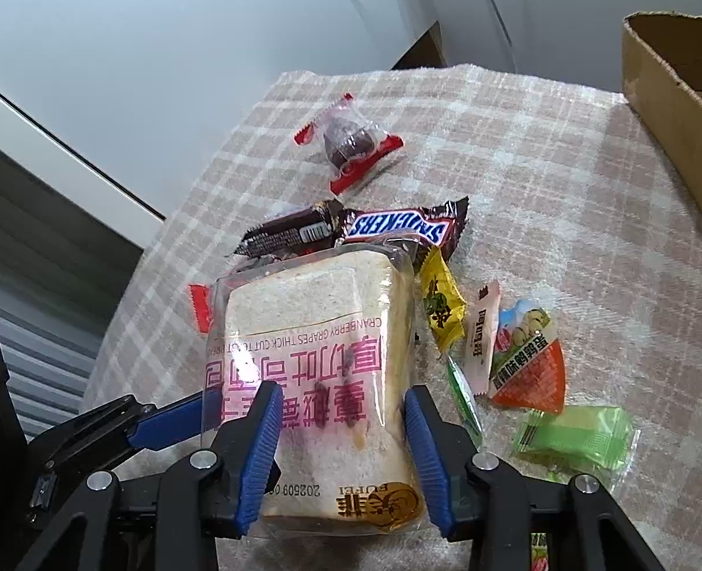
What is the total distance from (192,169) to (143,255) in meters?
0.111

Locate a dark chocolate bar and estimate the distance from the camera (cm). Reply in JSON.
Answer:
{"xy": [286, 236], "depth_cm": 20.7}

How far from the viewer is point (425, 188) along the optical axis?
7.89 inches

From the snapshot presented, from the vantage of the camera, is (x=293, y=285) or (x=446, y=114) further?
(x=446, y=114)

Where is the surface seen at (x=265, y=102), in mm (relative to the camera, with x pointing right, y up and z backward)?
(-93, 205, -351)

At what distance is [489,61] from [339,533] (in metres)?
0.769

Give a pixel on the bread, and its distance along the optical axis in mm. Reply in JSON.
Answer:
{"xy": [314, 319], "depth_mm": 133}

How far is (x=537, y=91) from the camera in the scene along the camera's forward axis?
7.67 inches

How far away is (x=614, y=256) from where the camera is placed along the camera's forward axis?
133mm

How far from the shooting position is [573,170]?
161mm

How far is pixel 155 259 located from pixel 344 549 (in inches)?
12.08

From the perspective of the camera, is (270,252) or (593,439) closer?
(593,439)

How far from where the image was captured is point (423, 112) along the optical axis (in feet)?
0.755

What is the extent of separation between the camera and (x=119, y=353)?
0.921ft

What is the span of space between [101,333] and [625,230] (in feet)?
2.003

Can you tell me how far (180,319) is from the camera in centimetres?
25.2

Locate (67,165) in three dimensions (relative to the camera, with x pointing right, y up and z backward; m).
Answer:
(-0.272, 0.121, -0.248)

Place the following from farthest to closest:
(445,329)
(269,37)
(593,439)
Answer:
(269,37) → (445,329) → (593,439)

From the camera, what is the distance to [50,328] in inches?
14.73
